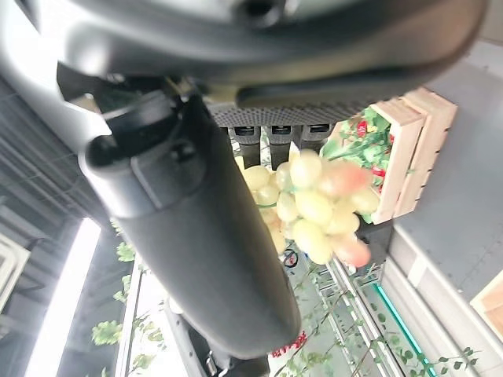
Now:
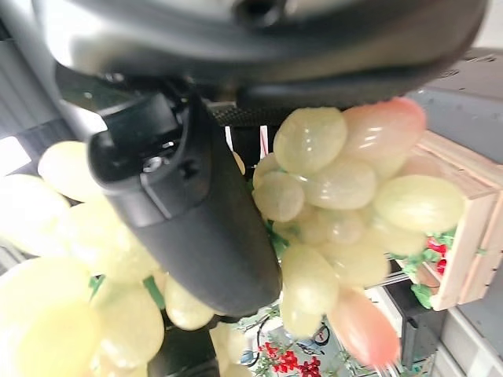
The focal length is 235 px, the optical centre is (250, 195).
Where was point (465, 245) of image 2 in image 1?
[398, 166]
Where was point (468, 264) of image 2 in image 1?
[401, 183]
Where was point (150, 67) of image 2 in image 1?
on the gripper
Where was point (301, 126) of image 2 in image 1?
moved
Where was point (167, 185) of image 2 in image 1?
moved
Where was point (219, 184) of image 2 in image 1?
on the gripper
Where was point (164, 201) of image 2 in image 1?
moved
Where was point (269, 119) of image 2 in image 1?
on the gripper
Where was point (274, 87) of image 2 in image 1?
on the gripper
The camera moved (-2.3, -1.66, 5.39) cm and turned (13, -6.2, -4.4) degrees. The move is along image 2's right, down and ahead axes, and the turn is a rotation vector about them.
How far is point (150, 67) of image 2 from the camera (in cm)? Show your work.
Match in image 1: it moves with the camera, so can't triangulate
Estimated depth: about 4.6 cm
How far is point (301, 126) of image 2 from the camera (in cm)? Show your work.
Match in image 1: it moved, so can't triangulate
Estimated depth: about 7.1 cm
